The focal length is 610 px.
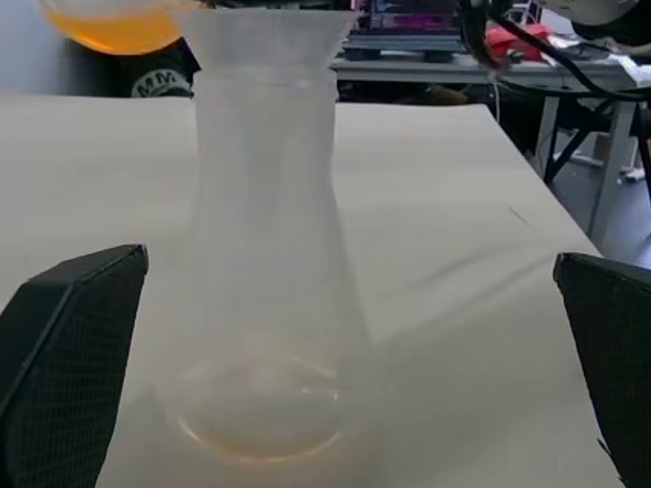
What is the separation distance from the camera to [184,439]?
0.219 meters

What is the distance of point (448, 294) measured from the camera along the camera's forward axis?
330 mm

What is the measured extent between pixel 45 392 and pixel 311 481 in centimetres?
15.7

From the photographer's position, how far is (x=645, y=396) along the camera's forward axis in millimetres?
76

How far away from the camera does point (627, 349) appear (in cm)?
8.0

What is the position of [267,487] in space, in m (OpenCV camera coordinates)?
(-0.019, 0.081, 0.201)

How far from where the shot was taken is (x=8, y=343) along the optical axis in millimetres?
64

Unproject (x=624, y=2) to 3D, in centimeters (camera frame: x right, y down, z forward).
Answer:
(14.4, -11.7, 28.9)

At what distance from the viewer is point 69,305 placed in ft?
0.232

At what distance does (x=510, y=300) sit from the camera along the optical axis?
0.326 meters

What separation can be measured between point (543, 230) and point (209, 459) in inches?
11.63

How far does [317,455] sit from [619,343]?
15.2 centimetres

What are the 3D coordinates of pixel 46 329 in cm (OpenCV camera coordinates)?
(-3.1, 1.0, 6.6)

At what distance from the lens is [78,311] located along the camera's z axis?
0.072m

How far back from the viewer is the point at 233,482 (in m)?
0.203

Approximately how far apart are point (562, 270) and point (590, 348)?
1.6 centimetres
